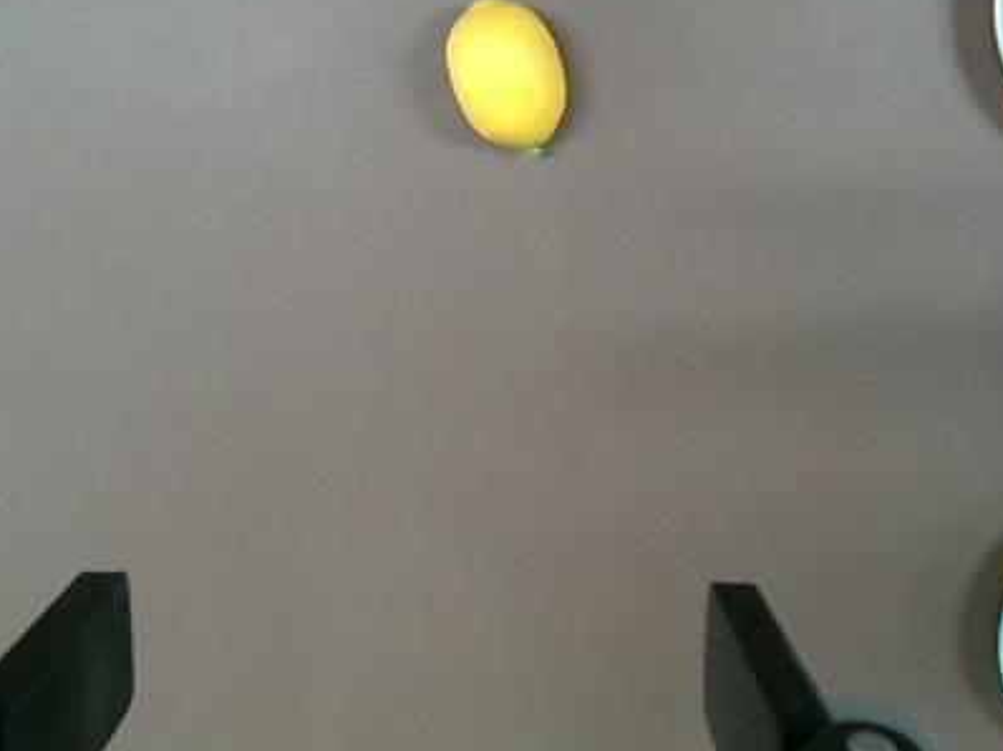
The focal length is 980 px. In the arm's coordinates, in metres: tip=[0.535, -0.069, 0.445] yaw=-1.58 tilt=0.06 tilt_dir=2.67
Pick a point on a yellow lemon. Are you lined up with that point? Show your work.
Yellow lemon: pixel (507, 71)
Going straight down, the gripper lands at: (485, 258)
Gap right in the picture ≈ 0.015 m
Gap up in the picture ≈ 0.111 m
Picture right, in the arm's axes = (cos(yaw), sin(yaw)) = (cos(-1.58), sin(-1.58)) = (-0.009, -1.000)
Picture up, in the arm's axes = (-sin(yaw), cos(yaw)) = (1.000, -0.009)
Move = gap right × picture right + gap up × picture up = 0.015 × (-0.009, -1.000) + 0.111 × (1.000, -0.009) = (0.111, -0.016) m
Goal = tip + move = (0.535, -0.069) + (0.111, -0.016) = (0.646, -0.085) m
Distance to move = √(0.111² + (-0.016)²) = 0.112 m
Lined up (within 0.02 m)? 0.112 ≥ 0.02, so no
